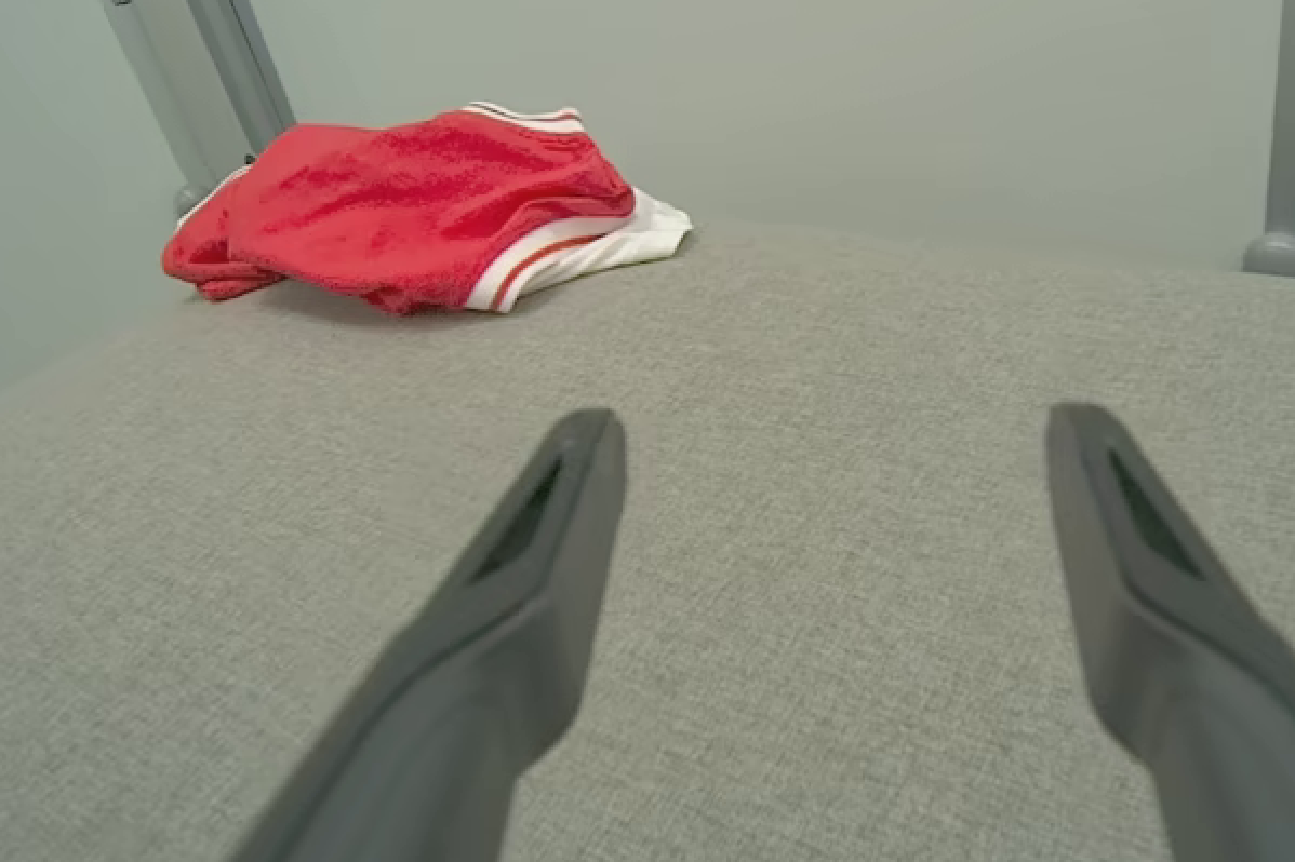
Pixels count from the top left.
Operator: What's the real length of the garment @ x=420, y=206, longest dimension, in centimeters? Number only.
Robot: 25.3
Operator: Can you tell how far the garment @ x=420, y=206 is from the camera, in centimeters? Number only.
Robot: 49.5
